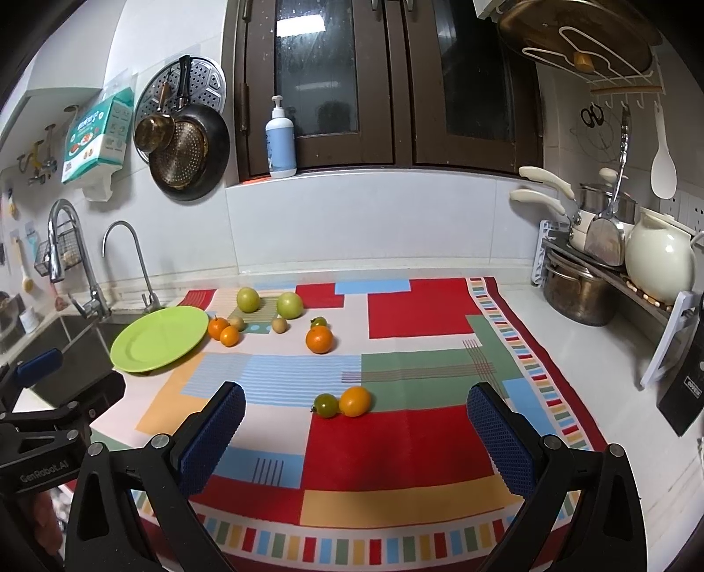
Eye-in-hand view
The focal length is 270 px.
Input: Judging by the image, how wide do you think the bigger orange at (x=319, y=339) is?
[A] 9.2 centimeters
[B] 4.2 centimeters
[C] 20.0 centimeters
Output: B
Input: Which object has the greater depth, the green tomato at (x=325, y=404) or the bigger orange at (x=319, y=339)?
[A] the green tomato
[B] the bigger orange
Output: B
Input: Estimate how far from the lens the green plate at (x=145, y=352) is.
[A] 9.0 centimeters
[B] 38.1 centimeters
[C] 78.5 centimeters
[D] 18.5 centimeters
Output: B
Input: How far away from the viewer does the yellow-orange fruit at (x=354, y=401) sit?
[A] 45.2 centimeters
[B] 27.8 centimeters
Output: B
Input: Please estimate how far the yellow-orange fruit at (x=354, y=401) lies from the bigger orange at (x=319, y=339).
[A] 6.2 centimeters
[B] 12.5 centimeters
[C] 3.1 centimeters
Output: B
